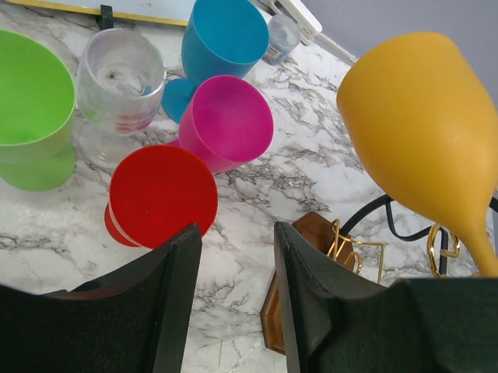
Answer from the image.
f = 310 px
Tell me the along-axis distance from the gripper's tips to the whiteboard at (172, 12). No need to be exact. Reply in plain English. To be level with the whiteboard, the gripper must still advance 0.38 m.
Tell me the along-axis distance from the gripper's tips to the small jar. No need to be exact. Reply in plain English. To be level with the small jar, the gripper must still advance 0.43 m.
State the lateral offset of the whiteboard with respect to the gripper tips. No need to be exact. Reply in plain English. In the left-right direction, the whiteboard is displaced from the claw by 0.10 m left.
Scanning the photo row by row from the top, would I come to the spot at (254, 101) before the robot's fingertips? Yes.
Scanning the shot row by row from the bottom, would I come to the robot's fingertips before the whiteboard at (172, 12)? Yes.
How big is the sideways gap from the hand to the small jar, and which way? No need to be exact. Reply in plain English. For the fingers to line up with the small jar, the hand should shift 0.06 m right.
